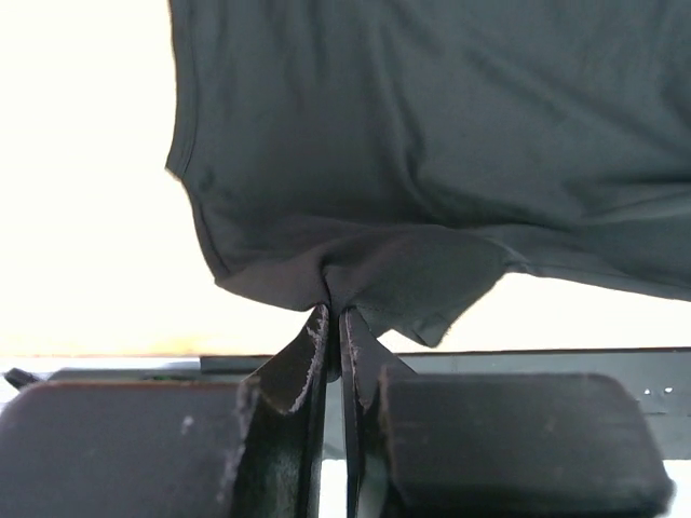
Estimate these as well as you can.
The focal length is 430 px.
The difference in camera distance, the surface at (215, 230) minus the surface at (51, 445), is 0.271 m.
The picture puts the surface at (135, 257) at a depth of 0.322 m.
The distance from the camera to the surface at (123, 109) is 0.290 m.
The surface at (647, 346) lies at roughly 0.338 m from the camera.
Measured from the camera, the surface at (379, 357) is 0.095 m away.
